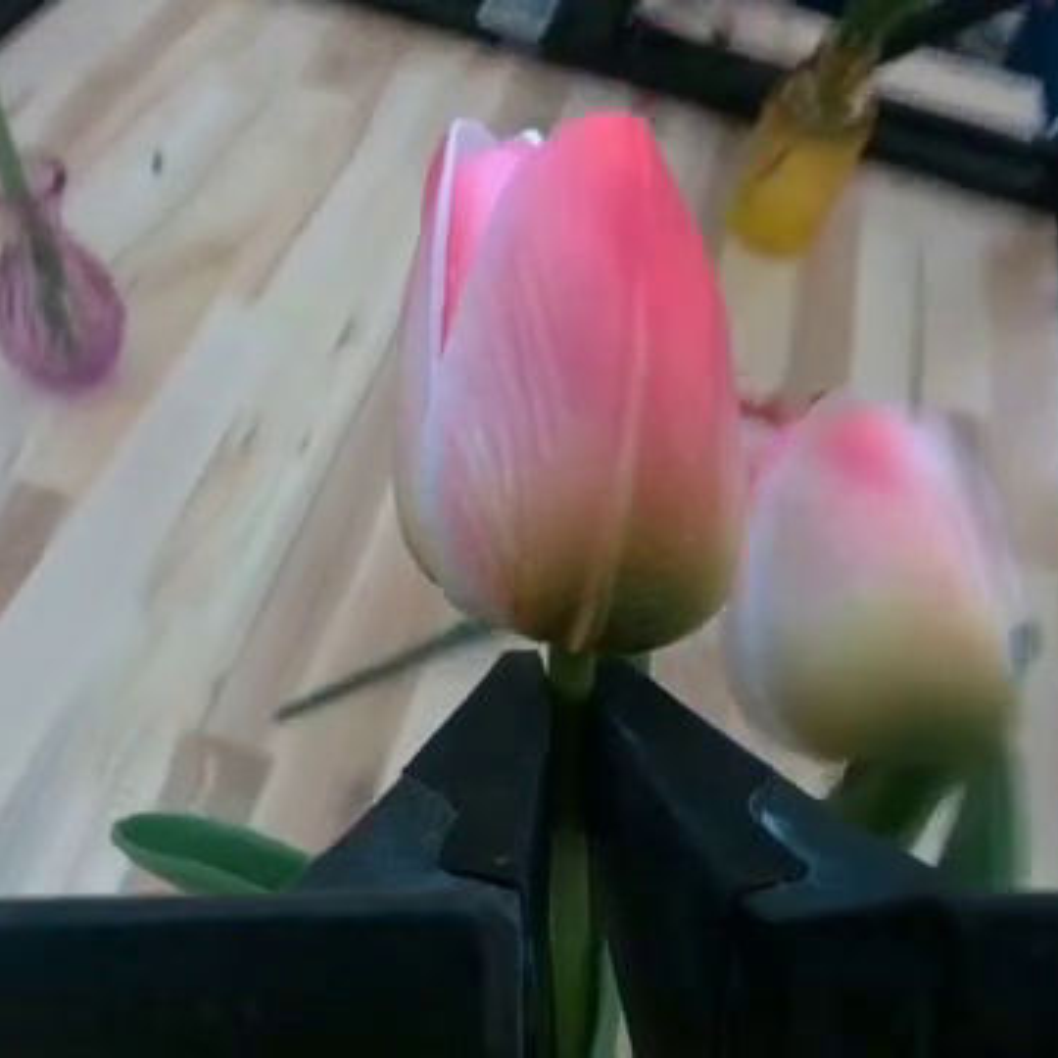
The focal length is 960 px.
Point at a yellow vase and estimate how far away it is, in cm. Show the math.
Position in the image: (809, 136)
Edge pixels: (756, 124), (855, 168)
Size in the image = √((855 − 756)² + (168 − 124)²) = 108 px
Actual size ≈ 6.5 cm
Distance from the camera = focal length × actual size / size in the image = 960 × 6.5 / 108 = 57.8 cm
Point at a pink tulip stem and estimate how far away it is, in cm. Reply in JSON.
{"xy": [568, 665], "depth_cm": 9.8}
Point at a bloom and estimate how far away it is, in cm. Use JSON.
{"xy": [568, 445], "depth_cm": 9.4}
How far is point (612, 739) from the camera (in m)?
0.085
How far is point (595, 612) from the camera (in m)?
0.097
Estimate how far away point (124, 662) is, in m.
0.398
